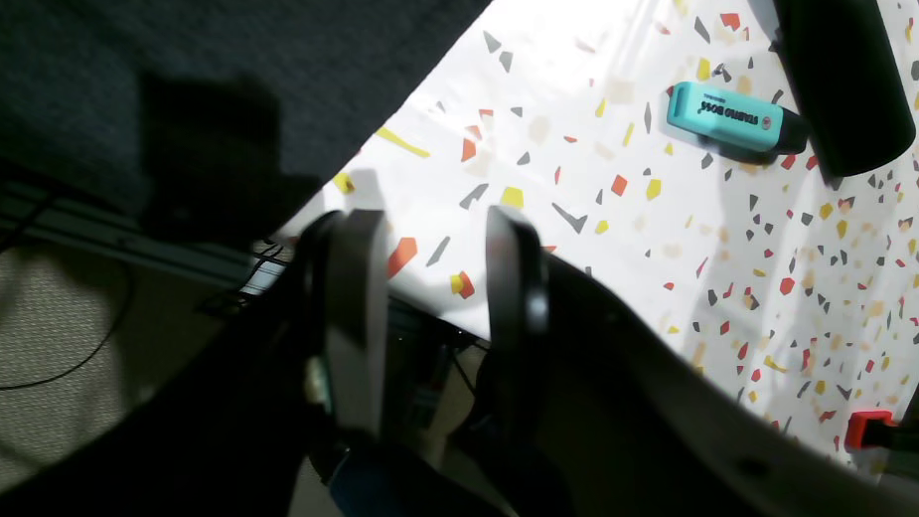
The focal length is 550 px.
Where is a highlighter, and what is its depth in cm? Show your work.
Position in the image: (743, 122)
Opposite edges: (731, 145), (745, 97)
Apparent size = sqrt((745 - 731)^2 + (145 - 97)^2) = 50 px
Actual size: about 2.6 cm
Depth = focal length * actual size / apparent size = 550 * 2.6 / 50 = 28.6 cm
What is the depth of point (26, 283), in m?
0.776
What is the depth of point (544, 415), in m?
0.091
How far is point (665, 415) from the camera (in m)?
0.061
